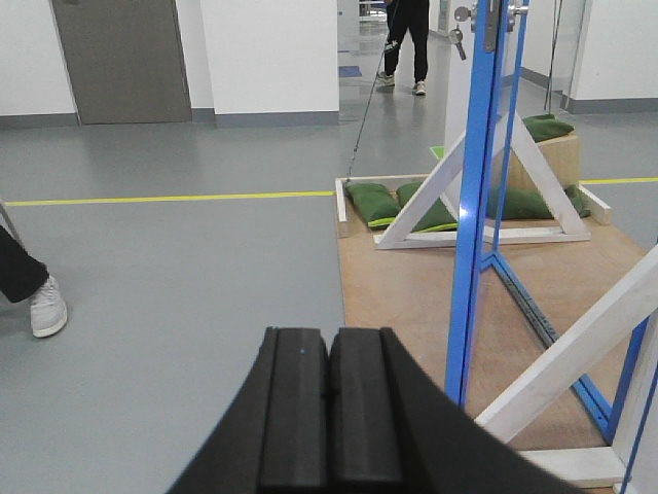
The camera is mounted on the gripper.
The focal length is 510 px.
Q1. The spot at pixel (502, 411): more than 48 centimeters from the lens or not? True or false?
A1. True

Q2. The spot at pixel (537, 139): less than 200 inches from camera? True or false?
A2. True

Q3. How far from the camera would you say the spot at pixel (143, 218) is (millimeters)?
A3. 2474 millimeters

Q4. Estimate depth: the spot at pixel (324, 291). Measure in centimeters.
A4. 183.3 centimeters

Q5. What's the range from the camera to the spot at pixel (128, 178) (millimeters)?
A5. 2995 millimeters

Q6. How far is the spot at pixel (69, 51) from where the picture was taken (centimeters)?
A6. 396.3 centimeters

